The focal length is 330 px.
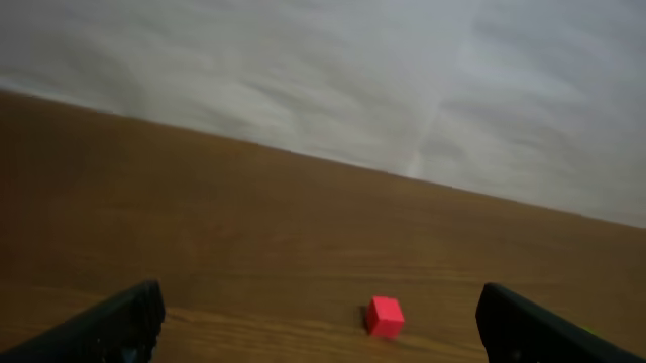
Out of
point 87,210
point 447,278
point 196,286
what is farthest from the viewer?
point 447,278

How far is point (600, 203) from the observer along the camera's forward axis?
2.401 feet

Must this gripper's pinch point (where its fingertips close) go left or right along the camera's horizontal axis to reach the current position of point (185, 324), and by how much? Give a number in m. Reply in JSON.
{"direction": "left", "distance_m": 0.111}

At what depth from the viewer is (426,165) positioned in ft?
2.218

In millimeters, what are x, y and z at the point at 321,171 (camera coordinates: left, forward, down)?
(-10, 600, -19)

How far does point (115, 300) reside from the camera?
0.267 feet

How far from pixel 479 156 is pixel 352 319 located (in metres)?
0.494

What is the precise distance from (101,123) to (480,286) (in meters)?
0.635

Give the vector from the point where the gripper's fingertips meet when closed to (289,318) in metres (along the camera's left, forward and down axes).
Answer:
(0.025, 0.212, 0.093)

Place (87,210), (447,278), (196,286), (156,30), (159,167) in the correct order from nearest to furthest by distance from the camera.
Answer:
(196,286)
(87,210)
(447,278)
(159,167)
(156,30)

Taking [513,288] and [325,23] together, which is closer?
[513,288]

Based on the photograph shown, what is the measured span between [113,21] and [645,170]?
1072mm

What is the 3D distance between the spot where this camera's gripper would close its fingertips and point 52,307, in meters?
0.274

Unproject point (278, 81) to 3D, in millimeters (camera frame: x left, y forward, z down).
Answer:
(67, 584, -181)

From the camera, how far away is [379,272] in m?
0.396

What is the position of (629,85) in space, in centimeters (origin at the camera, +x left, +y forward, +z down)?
(-58.4, 60.5, -18.1)

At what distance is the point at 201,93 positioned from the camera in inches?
23.17

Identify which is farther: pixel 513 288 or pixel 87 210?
pixel 513 288

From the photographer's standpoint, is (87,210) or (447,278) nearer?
(87,210)

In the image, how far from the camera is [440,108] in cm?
61.7

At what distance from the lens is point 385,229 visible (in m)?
0.486

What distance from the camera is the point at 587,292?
0.471 m

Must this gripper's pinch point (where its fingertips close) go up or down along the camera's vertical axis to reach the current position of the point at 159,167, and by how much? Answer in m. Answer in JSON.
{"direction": "up", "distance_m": 0.057}

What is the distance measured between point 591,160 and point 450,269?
19.45 inches

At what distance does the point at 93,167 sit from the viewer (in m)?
0.435

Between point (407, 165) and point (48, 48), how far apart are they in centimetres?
67.4

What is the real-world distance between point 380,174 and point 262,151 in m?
0.236
